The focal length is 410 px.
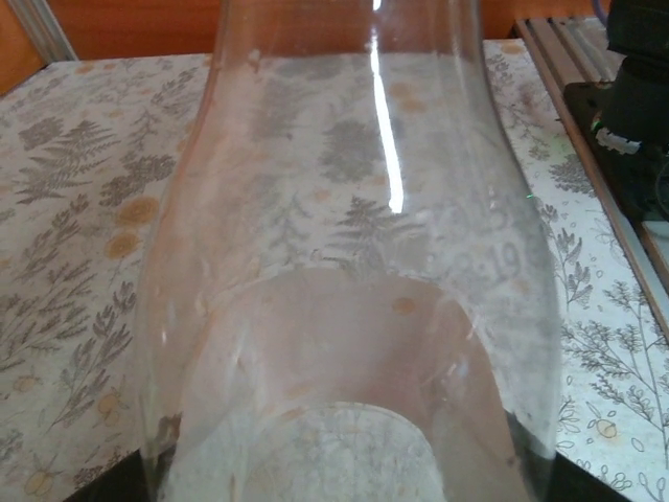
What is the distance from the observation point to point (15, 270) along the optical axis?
0.33m

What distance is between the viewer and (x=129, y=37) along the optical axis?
2.114 ft

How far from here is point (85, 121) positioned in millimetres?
492

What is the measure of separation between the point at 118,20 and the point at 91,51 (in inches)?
3.39

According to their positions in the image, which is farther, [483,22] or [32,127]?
[483,22]

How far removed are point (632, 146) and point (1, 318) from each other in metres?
0.50

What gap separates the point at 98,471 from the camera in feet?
0.70

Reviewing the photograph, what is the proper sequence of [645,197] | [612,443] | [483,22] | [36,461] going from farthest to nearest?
[483,22] → [645,197] → [36,461] → [612,443]

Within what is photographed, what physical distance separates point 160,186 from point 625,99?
403 millimetres

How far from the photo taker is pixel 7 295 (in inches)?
12.13

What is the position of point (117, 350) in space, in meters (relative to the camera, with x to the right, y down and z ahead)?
(-0.143, 0.066, 0.265)

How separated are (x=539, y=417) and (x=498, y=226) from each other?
13.3cm

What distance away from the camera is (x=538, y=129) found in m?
0.39

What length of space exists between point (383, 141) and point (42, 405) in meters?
0.31

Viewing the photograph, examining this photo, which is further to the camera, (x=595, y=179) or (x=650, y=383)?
(x=595, y=179)

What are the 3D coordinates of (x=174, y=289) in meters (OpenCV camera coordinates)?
(-0.107, 0.026, 0.271)

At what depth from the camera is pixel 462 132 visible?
369mm

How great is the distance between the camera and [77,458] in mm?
220

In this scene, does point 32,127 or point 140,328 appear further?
point 32,127

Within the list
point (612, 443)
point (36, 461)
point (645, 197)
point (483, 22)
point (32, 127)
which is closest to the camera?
point (612, 443)

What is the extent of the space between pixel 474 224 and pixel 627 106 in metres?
0.16

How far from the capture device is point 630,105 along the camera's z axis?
1.030ft

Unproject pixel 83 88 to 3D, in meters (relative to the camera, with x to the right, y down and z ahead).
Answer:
(-0.351, -0.225, 0.562)
